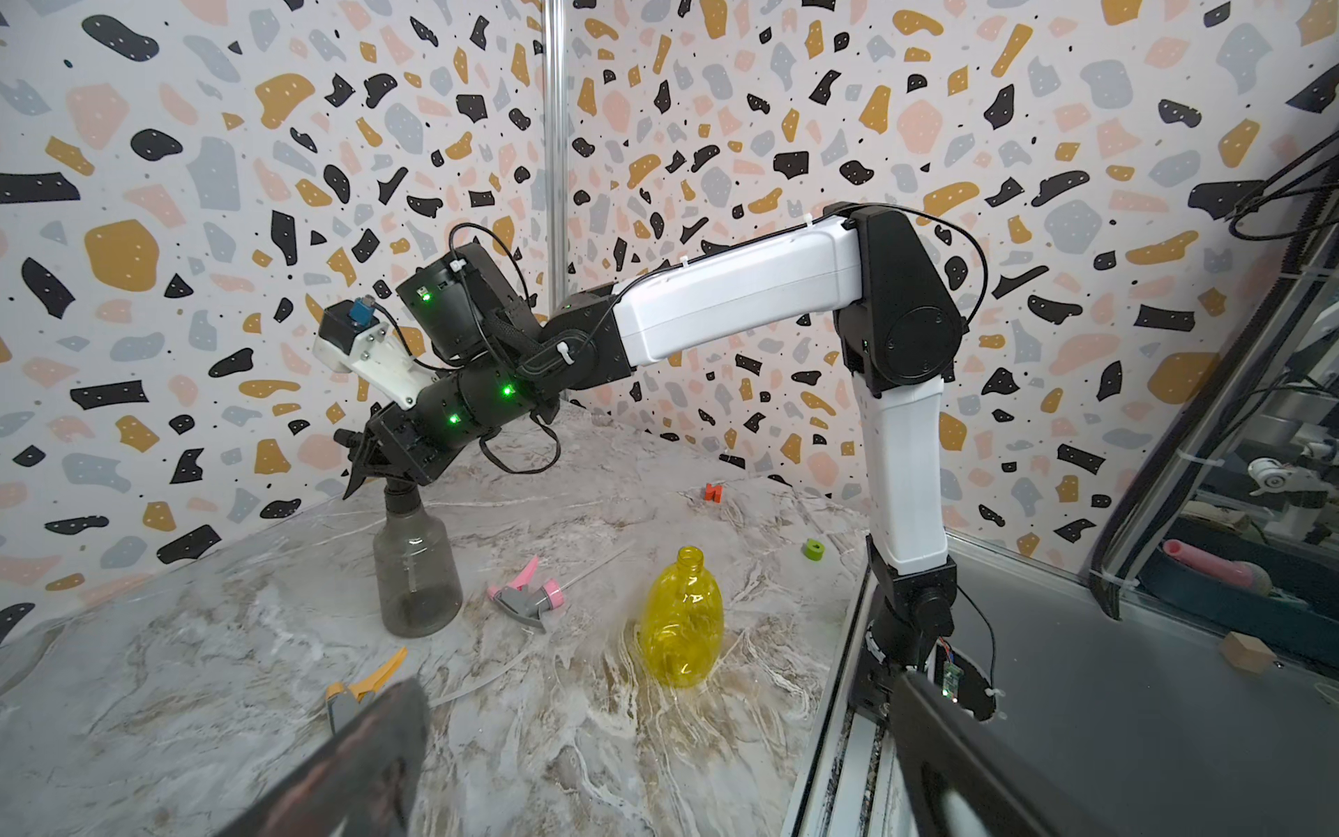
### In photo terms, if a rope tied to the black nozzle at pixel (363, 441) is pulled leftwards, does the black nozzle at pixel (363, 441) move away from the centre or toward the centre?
away from the centre

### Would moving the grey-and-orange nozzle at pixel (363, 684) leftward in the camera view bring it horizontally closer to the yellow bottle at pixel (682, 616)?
no

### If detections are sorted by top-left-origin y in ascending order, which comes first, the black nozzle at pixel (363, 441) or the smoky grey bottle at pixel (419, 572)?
the black nozzle

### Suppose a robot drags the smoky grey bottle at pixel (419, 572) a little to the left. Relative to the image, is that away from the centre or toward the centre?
away from the centre

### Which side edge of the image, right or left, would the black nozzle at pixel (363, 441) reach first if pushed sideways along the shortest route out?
left

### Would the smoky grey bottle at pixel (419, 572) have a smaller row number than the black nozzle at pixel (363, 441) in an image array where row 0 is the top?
no

